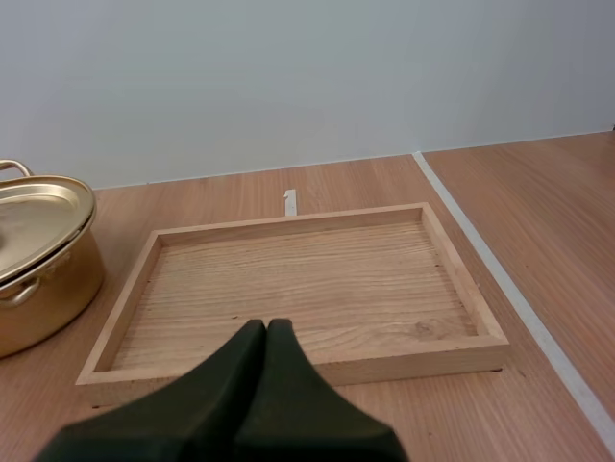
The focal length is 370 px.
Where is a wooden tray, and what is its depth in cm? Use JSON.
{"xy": [379, 294], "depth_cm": 28.0}
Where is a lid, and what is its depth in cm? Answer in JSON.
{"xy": [45, 211], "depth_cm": 30.5}
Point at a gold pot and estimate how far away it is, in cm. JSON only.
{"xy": [52, 269], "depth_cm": 25.8}
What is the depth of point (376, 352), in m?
0.223
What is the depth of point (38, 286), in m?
0.253
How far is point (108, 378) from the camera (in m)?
0.224
